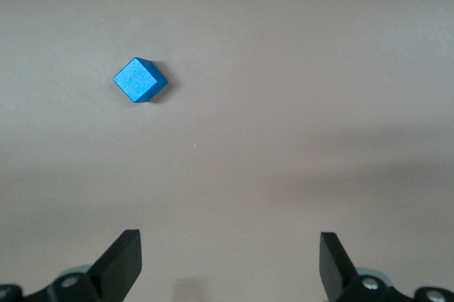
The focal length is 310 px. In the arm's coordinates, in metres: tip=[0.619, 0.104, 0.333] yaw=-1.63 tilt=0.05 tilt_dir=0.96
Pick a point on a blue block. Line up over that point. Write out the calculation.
Blue block: pixel (140, 80)
Spot straight below the gripper: (254, 146)
Offset right in the picture ≈ -0.161 m
Offset up in the picture ≈ 0.107 m
Picture right, in the arm's axes = (cos(yaw), sin(yaw)) = (cos(-1.63), sin(-1.63)) = (-0.059, -0.998)
Picture up, in the arm's axes = (-sin(yaw), cos(yaw)) = (0.998, -0.059)
Move = offset right × picture right + offset up × picture up = -0.161 × (-0.059, -0.998) + 0.107 × (0.998, -0.059) = (0.116, 0.154) m
New position = tip + move = (0.619, 0.104) + (0.116, 0.154) = (0.735, 0.258) m
Length of the move = √(0.116² + 0.154²) = 0.193 m
Lined up to begin with (within 0.02 m)? 0.193 ≥ 0.02, so no
